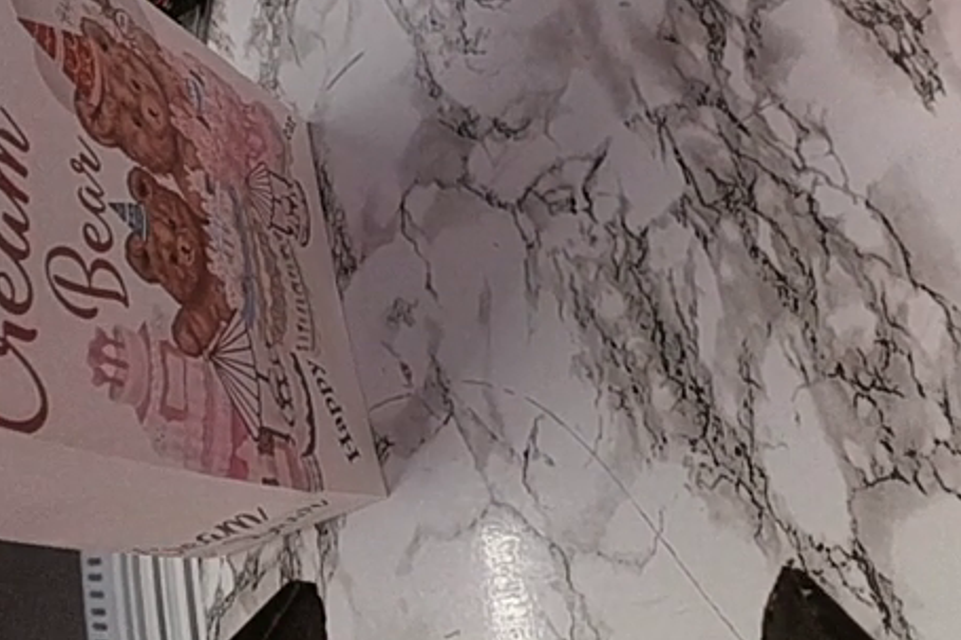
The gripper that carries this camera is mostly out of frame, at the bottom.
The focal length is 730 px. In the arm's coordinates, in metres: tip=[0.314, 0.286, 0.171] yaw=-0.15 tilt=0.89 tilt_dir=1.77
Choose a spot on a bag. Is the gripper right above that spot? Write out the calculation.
Bag: pixel (117, 364)
Going straight down, the gripper lands at: (722, 554)
Offset right in the image ≈ -0.138 m
Offset up in the image ≈ 0.051 m
Image right, in the arm's axes = (cos(yaw), sin(yaw)) = (cos(-0.15), sin(-0.15)) = (0.989, -0.149)
Image up, in the arm's axes = (-sin(yaw), cos(yaw)) = (0.149, 0.989)
Move = offset right × image right + offset up × image up = -0.138 × (0.989, -0.149) + 0.051 × (0.149, 0.989) = (-0.129, 0.071) m
New position = tip + move = (0.314, 0.286) + (-0.129, 0.071) = (0.185, 0.357) m
Length of the move = √((-0.129)² + 0.071²) = 0.147 m
Lined up (within 0.02 m)? 0.147 ≥ 0.02, so no
